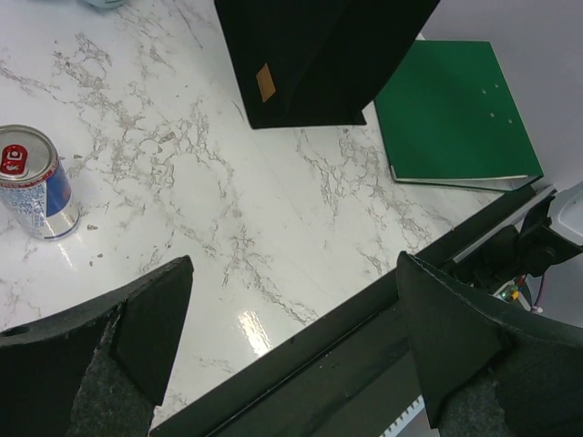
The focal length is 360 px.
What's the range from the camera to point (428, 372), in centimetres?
Approx. 11 cm
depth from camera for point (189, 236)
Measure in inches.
Approx. 17 in
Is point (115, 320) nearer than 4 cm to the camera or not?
No
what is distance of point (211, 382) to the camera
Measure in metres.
Approx. 0.38 m
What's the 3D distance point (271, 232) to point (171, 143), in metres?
Approx. 0.18 m
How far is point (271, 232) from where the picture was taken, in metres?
Approx. 0.47 m
